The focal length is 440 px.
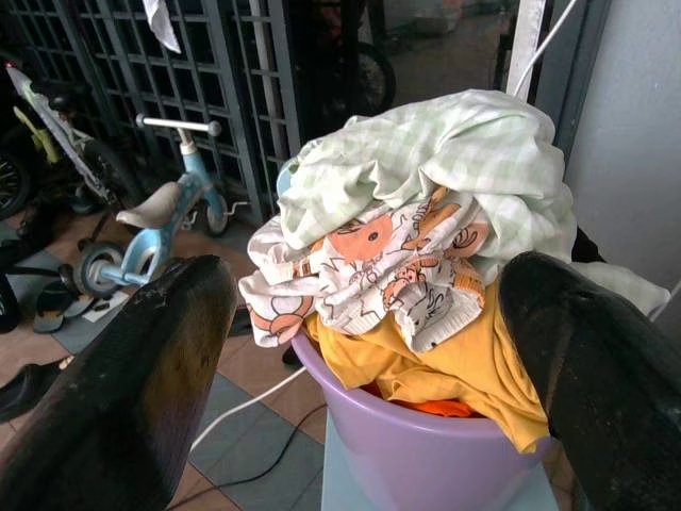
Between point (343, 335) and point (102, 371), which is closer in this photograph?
point (102, 371)

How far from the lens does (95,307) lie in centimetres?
131.9

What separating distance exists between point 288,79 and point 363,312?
3.149 feet

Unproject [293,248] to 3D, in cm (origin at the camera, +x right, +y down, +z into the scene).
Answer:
(-4.9, -0.3, 41.9)

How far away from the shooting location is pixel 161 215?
1253mm

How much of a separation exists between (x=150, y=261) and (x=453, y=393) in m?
1.197

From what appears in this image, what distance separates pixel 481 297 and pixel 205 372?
27.4 centimetres

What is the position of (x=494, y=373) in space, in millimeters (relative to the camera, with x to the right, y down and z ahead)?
(109, 89, 313)

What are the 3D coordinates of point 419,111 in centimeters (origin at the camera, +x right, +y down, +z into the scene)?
(8.1, -15.0, 46.0)

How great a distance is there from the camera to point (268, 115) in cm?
127.8

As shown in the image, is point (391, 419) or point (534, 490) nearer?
point (391, 419)

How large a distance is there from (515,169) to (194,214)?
135.6 cm

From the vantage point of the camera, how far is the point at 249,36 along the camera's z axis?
1.171 m

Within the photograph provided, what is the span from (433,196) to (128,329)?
12.79 inches

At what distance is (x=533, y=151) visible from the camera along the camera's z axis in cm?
32.9

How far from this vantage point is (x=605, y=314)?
71 millimetres

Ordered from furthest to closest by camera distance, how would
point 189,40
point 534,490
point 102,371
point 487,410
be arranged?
1. point 189,40
2. point 534,490
3. point 487,410
4. point 102,371

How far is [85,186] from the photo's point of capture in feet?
5.463

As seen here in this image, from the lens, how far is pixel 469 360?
32.3cm

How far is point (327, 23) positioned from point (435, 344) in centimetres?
103.4

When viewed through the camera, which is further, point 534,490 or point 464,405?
point 534,490

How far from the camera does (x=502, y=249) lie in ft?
1.092

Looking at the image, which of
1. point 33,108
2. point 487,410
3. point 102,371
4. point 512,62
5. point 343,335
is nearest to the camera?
point 102,371
